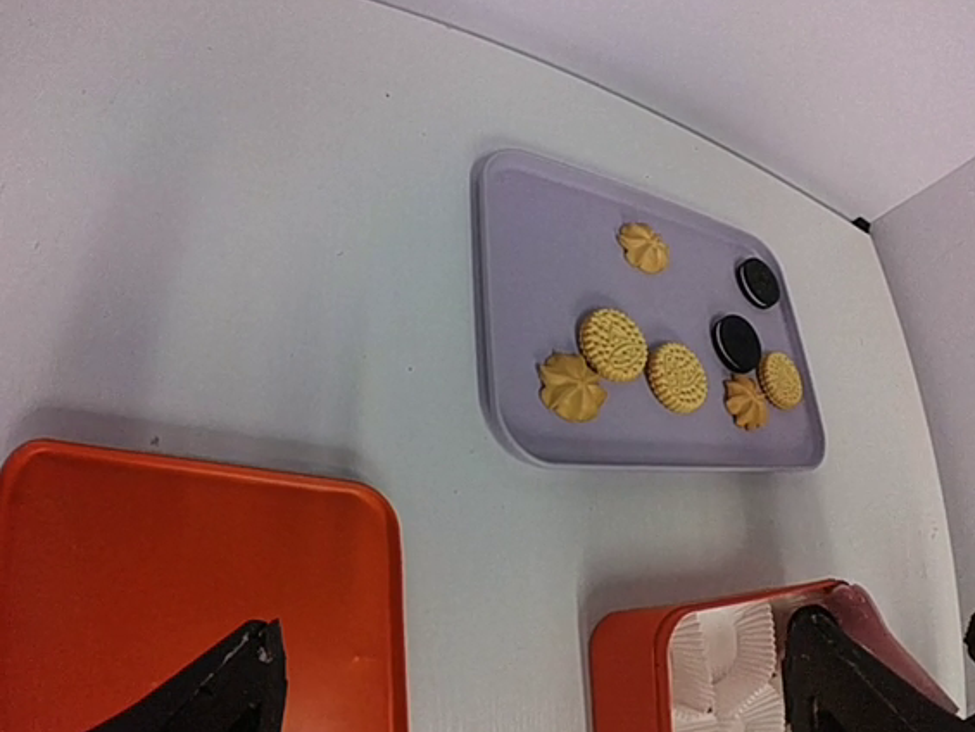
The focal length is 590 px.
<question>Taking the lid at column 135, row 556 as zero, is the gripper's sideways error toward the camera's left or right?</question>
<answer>Right.</answer>
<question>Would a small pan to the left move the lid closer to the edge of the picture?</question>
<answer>No.</answer>
